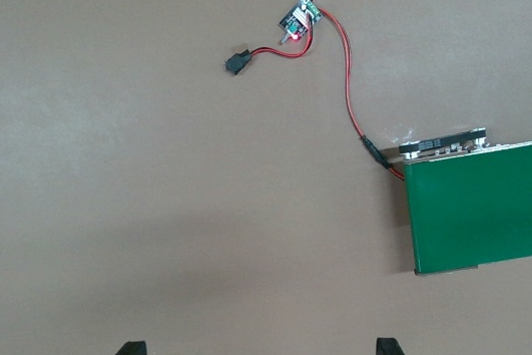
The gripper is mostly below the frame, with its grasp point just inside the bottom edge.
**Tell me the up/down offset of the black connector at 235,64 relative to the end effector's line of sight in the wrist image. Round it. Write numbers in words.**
up: twenty-two centimetres

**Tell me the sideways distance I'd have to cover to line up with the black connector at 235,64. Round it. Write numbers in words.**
left: six centimetres

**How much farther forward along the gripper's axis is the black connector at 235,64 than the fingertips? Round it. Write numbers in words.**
thirty-nine centimetres

